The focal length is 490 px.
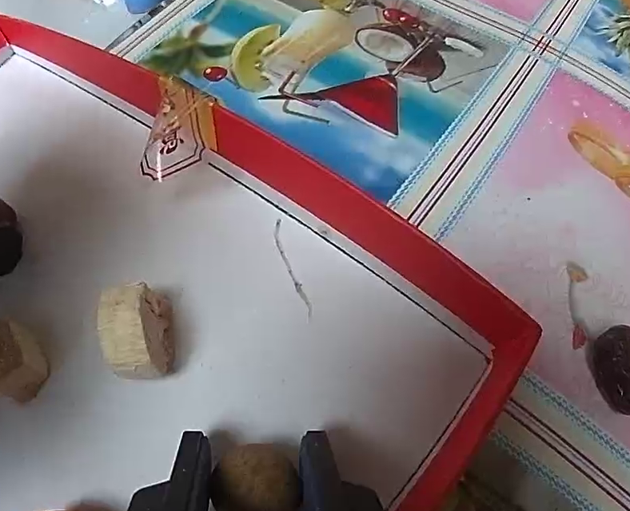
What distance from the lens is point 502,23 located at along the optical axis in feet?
0.66

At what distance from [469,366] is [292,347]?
4.9 cm

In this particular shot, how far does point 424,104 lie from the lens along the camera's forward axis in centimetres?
18.1

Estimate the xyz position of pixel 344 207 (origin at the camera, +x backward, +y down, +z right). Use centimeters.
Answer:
(-13.3, -1.3, 0.8)

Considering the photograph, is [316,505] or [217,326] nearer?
[316,505]

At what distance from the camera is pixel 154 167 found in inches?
5.35

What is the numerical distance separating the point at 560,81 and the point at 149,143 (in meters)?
0.17

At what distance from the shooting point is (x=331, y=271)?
14.0 cm

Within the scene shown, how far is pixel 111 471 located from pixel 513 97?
0.19 meters

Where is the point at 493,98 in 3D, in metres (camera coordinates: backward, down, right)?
(-0.180, -0.063, 0.072)

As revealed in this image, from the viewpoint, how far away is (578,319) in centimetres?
14.0

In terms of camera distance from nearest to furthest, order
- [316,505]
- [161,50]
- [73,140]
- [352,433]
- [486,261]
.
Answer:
[316,505], [352,433], [486,261], [73,140], [161,50]

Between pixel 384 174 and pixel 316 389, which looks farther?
pixel 384 174

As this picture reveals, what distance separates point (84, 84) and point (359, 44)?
0.378ft

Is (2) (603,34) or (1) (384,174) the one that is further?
(2) (603,34)

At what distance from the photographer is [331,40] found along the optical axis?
19.7 cm

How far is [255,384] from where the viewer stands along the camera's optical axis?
0.417ft

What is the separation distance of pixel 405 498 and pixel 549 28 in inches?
8.33

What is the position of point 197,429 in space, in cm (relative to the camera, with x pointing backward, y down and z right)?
(-12.2, 4.6, -3.1)

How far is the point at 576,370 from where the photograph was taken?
13.3cm

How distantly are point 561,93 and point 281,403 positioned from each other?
0.543 feet

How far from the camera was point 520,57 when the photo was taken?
0.19 meters

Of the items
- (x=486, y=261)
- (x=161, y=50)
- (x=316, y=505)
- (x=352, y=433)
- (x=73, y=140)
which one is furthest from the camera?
(x=161, y=50)
